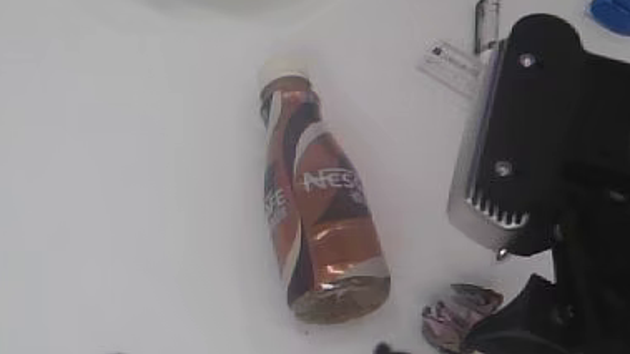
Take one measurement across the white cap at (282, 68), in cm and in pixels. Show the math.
True size ≈ 3.1 cm
Edge pixels: (258, 74), (307, 63)
Size in the image = √((307 - 258)² + (74 - 63)²) = 50 px
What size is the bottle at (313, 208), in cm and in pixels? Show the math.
True size ≈ 16.4 cm
Edge pixels: (269, 64), (348, 318)
Size in the image = √((348 - 269)² + (318 - 64)²) = 266 px
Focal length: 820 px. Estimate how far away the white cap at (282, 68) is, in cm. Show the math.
Distance from the camera = focal length × true size / size in the image = 820 × 3.1 / 50 = 50.8 cm
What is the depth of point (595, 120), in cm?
27.7
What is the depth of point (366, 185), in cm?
50.6
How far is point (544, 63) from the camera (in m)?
0.28
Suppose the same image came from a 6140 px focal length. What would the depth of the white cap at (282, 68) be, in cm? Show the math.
Distance from the camera = focal length × true size / size in the image = 6140 × 3.1 / 50 = 380.7 cm
